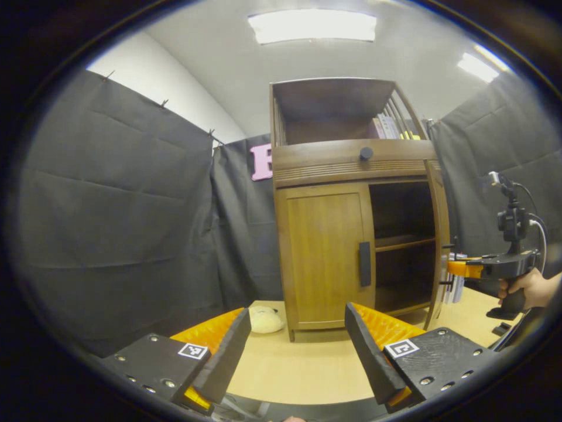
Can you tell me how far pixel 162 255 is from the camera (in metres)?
0.850

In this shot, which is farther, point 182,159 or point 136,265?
point 182,159

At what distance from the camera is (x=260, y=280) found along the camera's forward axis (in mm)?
1218

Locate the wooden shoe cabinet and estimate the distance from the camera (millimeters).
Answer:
(350, 160), 528 millimeters

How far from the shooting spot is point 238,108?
8.784 ft

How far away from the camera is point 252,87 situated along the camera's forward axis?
2201 millimetres

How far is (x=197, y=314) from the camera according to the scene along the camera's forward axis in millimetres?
928

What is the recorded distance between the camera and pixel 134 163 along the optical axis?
74.0cm

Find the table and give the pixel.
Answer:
(297, 368)

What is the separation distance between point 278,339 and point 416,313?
57.4cm

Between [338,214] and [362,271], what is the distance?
19.5cm

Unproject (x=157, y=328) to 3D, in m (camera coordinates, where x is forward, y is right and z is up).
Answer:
(0.620, -0.656, -0.679)

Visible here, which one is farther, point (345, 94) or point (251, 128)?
point (251, 128)

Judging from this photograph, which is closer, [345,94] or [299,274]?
[299,274]

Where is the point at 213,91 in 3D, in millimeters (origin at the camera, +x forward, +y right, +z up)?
(2217, -1067, 2095)

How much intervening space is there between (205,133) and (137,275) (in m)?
1.400

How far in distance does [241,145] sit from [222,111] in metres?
1.686

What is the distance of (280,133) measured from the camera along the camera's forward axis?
740mm

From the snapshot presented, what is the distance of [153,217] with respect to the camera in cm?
84.6
